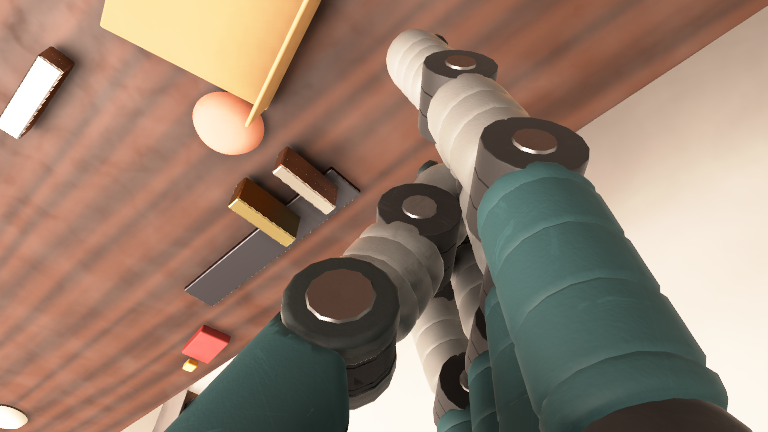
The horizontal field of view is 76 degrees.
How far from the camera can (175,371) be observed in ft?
1.981

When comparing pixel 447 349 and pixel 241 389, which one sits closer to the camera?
pixel 241 389

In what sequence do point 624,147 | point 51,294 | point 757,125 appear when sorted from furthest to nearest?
point 624,147 → point 757,125 → point 51,294

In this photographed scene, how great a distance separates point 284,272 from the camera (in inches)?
19.19

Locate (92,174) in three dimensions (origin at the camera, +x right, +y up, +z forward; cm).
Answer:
(-24.5, 3.5, 41.7)

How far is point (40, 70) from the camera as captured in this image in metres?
0.339

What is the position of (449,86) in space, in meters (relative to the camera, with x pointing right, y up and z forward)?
(0.013, 0.026, 0.099)

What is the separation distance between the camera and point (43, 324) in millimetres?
550

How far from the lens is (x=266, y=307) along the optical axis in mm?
522

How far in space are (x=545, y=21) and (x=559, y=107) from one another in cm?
6.7

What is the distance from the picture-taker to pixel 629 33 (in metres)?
0.331

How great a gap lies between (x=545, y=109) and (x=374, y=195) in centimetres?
15.3

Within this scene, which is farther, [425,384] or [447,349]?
[425,384]

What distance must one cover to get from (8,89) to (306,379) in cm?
40.9

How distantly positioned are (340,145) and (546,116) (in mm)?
159

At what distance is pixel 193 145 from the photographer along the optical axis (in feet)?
1.299

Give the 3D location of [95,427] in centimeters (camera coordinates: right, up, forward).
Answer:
(-40.7, -29.8, 69.9)

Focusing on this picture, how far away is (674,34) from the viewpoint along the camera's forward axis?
13.04 inches

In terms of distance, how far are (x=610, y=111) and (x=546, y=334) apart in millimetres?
1222

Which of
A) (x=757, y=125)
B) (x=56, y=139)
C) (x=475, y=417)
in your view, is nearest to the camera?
(x=475, y=417)

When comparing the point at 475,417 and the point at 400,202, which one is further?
the point at 400,202

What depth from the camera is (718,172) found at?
0.851 meters

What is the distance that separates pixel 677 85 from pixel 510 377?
116.9 centimetres
